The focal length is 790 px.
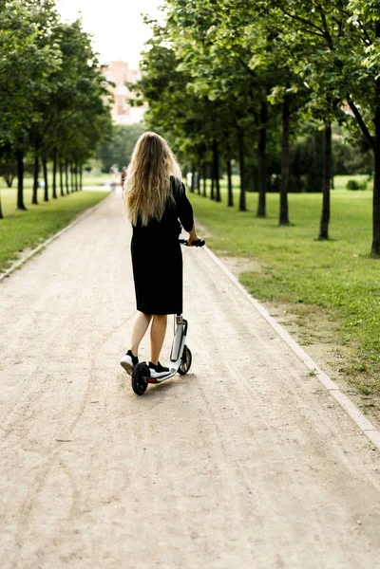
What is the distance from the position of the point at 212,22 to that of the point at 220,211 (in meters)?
18.0

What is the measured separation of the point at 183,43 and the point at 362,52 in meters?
8.97

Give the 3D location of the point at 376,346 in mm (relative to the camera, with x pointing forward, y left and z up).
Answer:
(7992, -1889, -630)

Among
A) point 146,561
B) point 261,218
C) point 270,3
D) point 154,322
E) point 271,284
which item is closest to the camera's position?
point 146,561

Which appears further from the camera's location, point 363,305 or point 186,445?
point 363,305

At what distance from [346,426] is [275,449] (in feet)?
2.39

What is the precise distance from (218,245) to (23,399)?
13509mm

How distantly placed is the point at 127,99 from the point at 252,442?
29627mm

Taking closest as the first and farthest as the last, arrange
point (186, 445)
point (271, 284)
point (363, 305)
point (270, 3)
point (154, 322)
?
point (186, 445)
point (154, 322)
point (363, 305)
point (271, 284)
point (270, 3)

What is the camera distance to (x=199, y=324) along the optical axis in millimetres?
9180

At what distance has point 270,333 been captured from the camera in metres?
8.75

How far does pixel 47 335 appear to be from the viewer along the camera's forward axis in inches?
337

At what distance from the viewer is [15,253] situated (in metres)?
16.8

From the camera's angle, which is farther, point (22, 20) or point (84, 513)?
point (22, 20)

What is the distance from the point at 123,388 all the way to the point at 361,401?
6.24ft

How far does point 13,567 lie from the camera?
346 cm

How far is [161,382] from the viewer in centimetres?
671

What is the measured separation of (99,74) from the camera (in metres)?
34.0

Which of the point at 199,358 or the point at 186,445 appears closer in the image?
the point at 186,445

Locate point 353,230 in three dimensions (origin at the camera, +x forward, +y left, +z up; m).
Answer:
(24.44, -5.07, 1.66)

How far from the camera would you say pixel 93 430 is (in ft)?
17.6

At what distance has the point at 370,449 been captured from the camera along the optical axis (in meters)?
5.01

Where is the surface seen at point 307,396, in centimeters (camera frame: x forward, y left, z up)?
(620, -92, -88)
